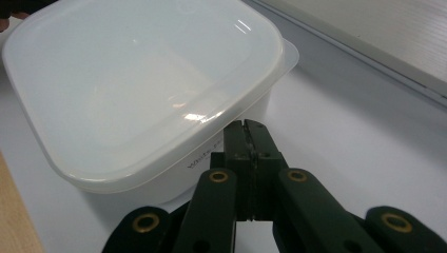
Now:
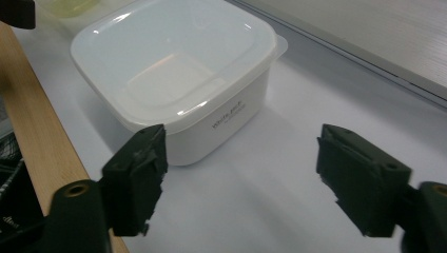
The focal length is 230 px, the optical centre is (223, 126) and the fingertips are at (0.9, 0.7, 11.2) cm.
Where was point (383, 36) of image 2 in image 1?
[407, 33]
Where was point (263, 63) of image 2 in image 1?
[264, 83]
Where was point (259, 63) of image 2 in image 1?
[260, 83]
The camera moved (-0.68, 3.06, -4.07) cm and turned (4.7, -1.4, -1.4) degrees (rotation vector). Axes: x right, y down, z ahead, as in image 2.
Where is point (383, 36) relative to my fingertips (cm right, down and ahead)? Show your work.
In image 1: (407, 33)
Lens distortion: small
With the camera's turn undone = (407, 33) rotated by (-4.7, 1.4, 1.4) degrees = (413, 57)
Parallax in x = 413 - 383 = 30 px
Pixels from centre = 413 - 223 = 190 px
Depth = (focal length * move right - pixels from centre * move ahead) / parallax = (230 * (-0.68) - 190 * (-4.07)) / 30 = (-156.4 - (-773.3)) / 30 = 616.9 / 30 = 20.6 cm
Right of the camera ~ 14.5 cm
Down from the camera ~ -8.2 cm
From the fingertips = (right, down, depth) - fingertips = (14.5, -8.2, 20.6) - (0.9, 0.7, 11.2) = (13.6, -8.9, 9.4) cm
Between the fingers? no
